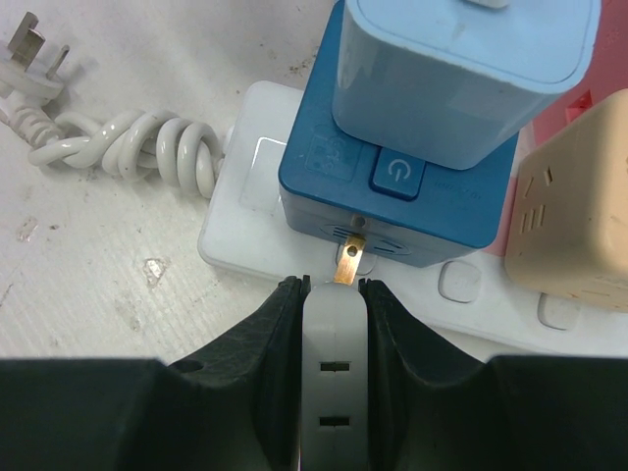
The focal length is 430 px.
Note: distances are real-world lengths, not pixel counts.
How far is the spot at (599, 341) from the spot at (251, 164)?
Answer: 6.1 inches
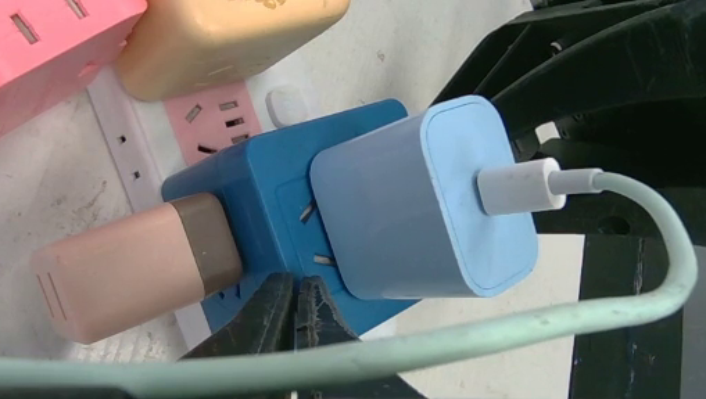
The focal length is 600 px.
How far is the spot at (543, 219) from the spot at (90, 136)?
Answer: 6.3 inches
